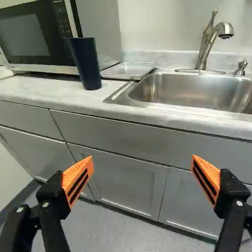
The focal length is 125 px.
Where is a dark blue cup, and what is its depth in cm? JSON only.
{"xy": [85, 63], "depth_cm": 43.4}
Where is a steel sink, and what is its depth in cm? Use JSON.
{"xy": [216, 97], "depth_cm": 68.7}
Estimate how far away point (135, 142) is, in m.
0.423
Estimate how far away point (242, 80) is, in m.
0.610
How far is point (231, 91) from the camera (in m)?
0.648
